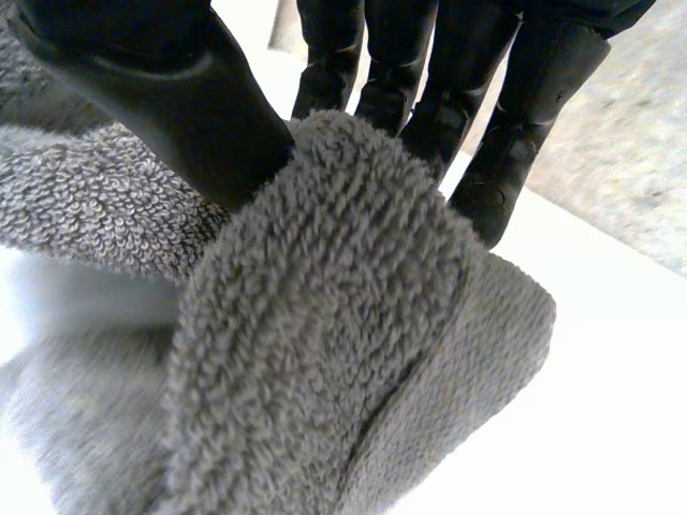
### Please tell me the depth of the spot at pixel 673,240 as seen from the camera. Tell me briefly.
The depth is 55.2 centimeters.

### Distance, the spot at pixel 652,193 to the spot at pixel 681,287? Tell me briefly.
approx 12.7 centimeters

### Looking at this photo, what's the depth of the spot at pixel 282,74? Tell me briefly.
77.1 centimeters, roughly.

### depth of the spot at pixel 634,26
Tell me briefly.
52.9 centimeters from the camera.

### What's the camera's distance to the spot at pixel 652,193? Tell me briefly.
Somewhere near 55.6 centimeters.

### Give me the direct distance from the spot at pixel 638,162 to the spot at pixel 673,240. Tell me briefly.
Approximately 11.3 centimeters.

